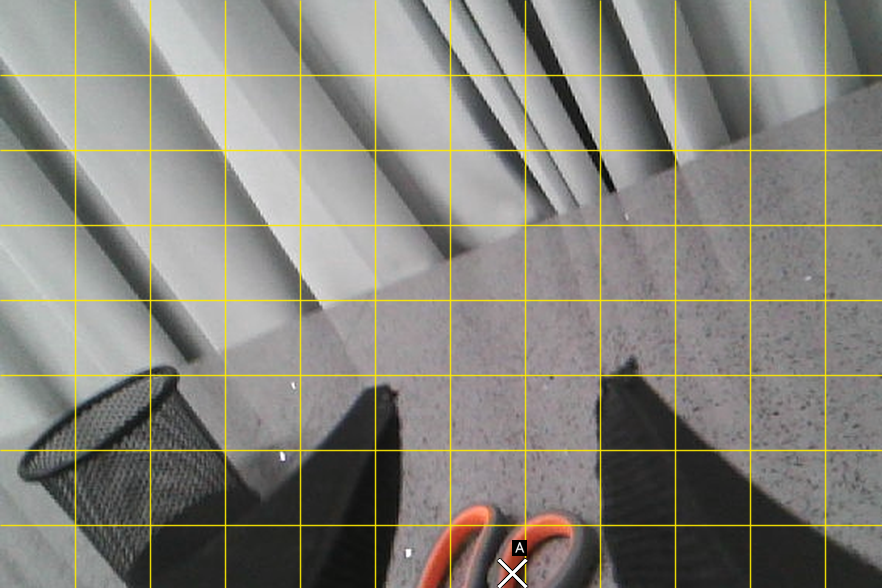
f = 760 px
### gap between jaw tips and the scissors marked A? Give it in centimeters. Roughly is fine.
22 centimeters away.

